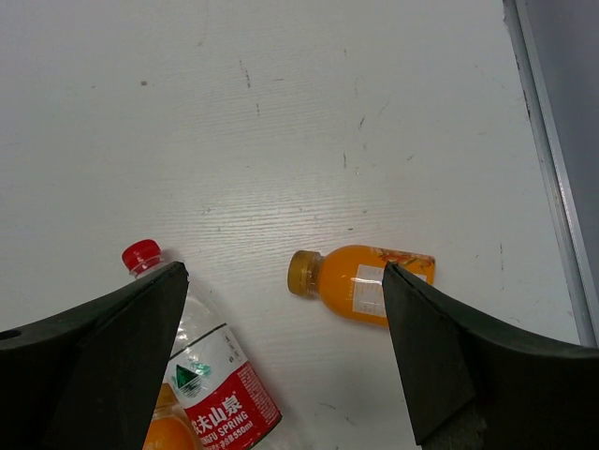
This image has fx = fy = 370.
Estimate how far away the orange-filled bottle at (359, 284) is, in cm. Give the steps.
Actual size ≈ 5.8 cm
Edges: (354, 318), (365, 246)
Size in pixels = √((365 − 354)² + (318 − 246)²) = 73 px
Depth = focal length × actual size ÷ size in pixels = 370 × 5.8 ÷ 73 = 29.4 cm
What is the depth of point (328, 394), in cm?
32.9
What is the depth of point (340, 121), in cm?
36.9
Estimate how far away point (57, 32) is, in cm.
40.1
